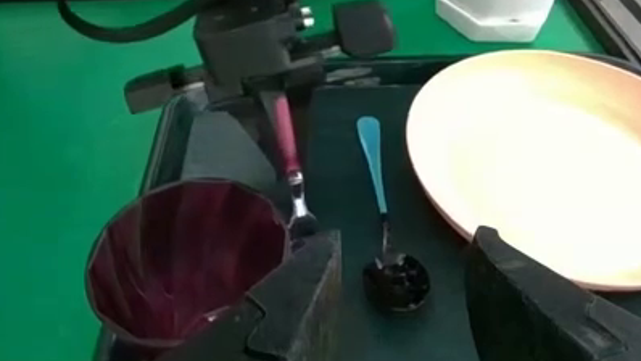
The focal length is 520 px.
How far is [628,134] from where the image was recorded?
42.3 cm

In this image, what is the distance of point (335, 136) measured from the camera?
44.9cm

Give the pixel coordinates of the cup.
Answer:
(181, 268)

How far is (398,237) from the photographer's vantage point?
14.76 inches

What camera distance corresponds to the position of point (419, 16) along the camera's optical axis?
1.896 feet

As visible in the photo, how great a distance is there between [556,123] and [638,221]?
0.114 m

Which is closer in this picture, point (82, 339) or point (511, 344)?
point (511, 344)

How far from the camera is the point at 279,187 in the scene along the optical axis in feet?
1.346

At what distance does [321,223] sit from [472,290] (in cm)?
29.3

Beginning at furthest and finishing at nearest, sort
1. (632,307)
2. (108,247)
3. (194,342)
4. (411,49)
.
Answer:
1. (411,49)
2. (632,307)
3. (108,247)
4. (194,342)

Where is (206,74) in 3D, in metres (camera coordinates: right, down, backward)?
(-0.065, -0.061, -0.310)

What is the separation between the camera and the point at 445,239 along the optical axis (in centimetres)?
37.2

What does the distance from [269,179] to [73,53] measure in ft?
0.901

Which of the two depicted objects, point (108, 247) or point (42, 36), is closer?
point (108, 247)

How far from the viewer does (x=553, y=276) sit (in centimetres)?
8.0

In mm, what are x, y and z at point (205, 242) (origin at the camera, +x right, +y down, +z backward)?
(-61, 33, -287)

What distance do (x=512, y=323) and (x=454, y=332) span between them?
10.32 inches

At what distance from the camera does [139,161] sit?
0.439 m
